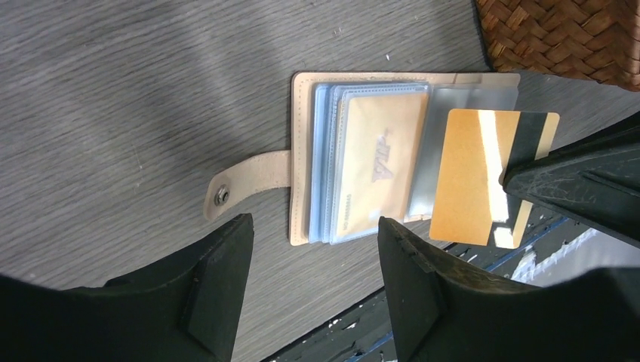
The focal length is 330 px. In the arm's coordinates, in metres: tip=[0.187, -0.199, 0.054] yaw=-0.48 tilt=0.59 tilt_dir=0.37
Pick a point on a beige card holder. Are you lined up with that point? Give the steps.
Beige card holder: pixel (278, 169)
Spot straight below the gripper: (283, 185)
Error right in the picture ≈ -0.003 m
Error up in the picture ≈ 0.011 m
Picture right, in the arm's axes = (cos(yaw), sin(yaw)) = (cos(-0.48), sin(-0.48)) = (0.887, -0.462)
Picture up, in the arm's axes = (-sin(yaw), cos(yaw)) = (0.462, 0.887)
Move = error right × picture right + error up × picture up = -0.003 × (0.887, -0.462) + 0.011 × (0.462, 0.887) = (0.002, 0.011) m
New position = tip + move = (0.187, -0.199) + (0.002, 0.011) = (0.189, -0.188) m
Distance to move = √(0.002² + 0.011²) = 0.011 m
Lined up (within 0.02 m)? 0.011 < 0.02, so yes
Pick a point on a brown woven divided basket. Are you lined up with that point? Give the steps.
Brown woven divided basket: pixel (567, 38)
Spot straight below the gripper: (283, 185)
Error right in the picture ≈ 0.124 m
Error up in the picture ≈ 0.077 m
Picture right, in the arm's axes = (cos(yaw), sin(yaw)) = (cos(-0.48), sin(-0.48)) = (0.887, -0.462)
Picture up, in the arm's axes = (-sin(yaw), cos(yaw)) = (0.462, 0.887)
Move = error right × picture right + error up × picture up = 0.124 × (0.887, -0.462) + 0.077 × (0.462, 0.887) = (0.146, 0.011) m
New position = tip + move = (0.187, -0.199) + (0.146, 0.011) = (0.333, -0.188) m
Distance to move = √(0.146² + 0.011²) = 0.146 m
Lined up (within 0.02 m)? 0.146 ≥ 0.02, so no
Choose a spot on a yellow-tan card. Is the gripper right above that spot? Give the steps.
Yellow-tan card: pixel (496, 139)
Spot straight below the gripper: (283, 185)
Error right in the picture ≈ 0.106 m
Error up in the picture ≈ 0.027 m
Picture right, in the arm's axes = (cos(yaw), sin(yaw)) = (cos(-0.48), sin(-0.48)) = (0.887, -0.462)
Picture up, in the arm's axes = (-sin(yaw), cos(yaw)) = (0.462, 0.887)
Move = error right × picture right + error up × picture up = 0.106 × (0.887, -0.462) + 0.027 × (0.462, 0.887) = (0.106, -0.025) m
New position = tip + move = (0.187, -0.199) + (0.106, -0.025) = (0.293, -0.224) m
Distance to move = √(0.106² + (-0.025)²) = 0.109 m
Lined up (within 0.02 m)? 0.109 ≥ 0.02, so no
